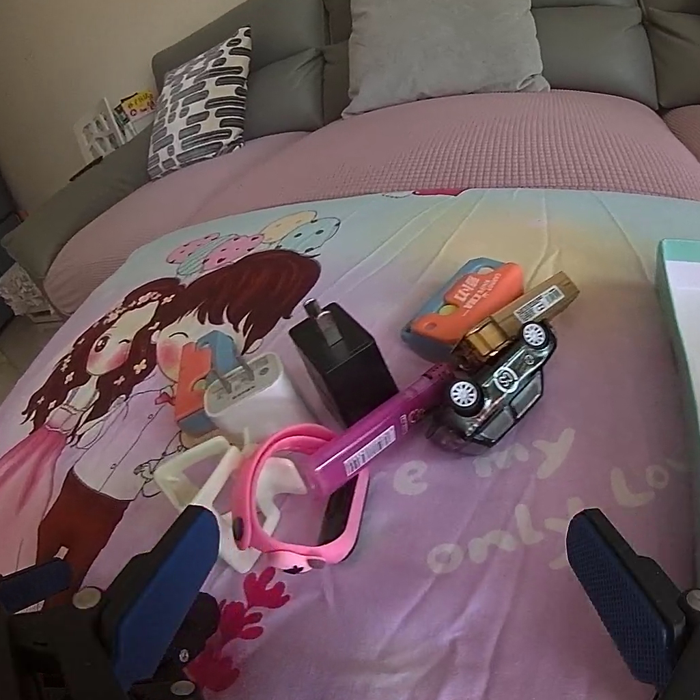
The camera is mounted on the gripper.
Before I do anything, I need to know how wide the black toy car is. Answer in millimeters. Just the number.
26
I'd like to know the distance between the black toy car @ <482, 405> and the black charger @ <341, 356>. Answer in millimeters. Just the number.
57
what depth is the black toy car at
Answer in millimeters. Just the number.
156
How far off is the purple lighter from whoever took this picture? Answer in millimeters. Just the number.
153
